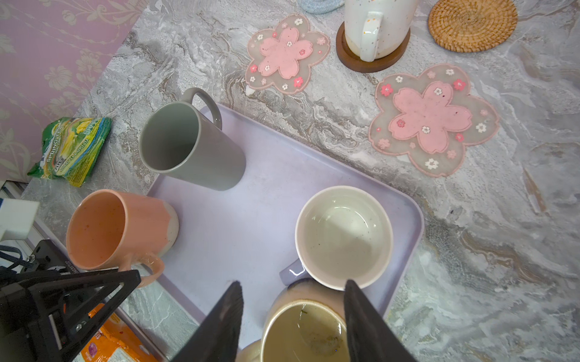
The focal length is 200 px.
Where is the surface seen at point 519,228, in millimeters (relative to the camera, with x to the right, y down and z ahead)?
(256, 55, 228)

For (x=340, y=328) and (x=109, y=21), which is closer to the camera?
(x=340, y=328)

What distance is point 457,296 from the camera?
227 millimetres

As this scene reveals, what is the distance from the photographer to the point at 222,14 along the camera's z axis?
1.390 feet

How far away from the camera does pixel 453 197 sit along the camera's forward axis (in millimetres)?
250

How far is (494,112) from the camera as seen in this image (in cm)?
26.0

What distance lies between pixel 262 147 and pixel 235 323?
261 millimetres

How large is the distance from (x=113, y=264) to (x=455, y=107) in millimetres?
461

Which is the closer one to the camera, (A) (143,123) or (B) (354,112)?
(B) (354,112)

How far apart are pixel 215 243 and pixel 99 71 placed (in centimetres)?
55.4

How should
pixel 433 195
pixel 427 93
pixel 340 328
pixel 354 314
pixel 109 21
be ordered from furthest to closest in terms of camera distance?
1. pixel 109 21
2. pixel 427 93
3. pixel 433 195
4. pixel 340 328
5. pixel 354 314

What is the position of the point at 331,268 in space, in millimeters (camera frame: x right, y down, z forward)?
(41, 89, 211)

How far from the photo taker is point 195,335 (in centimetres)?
6.4

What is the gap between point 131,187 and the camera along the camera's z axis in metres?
0.371

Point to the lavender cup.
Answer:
(343, 234)

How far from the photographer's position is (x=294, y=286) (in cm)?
20.5

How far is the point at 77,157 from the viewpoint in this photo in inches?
14.95

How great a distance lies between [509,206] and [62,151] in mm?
705
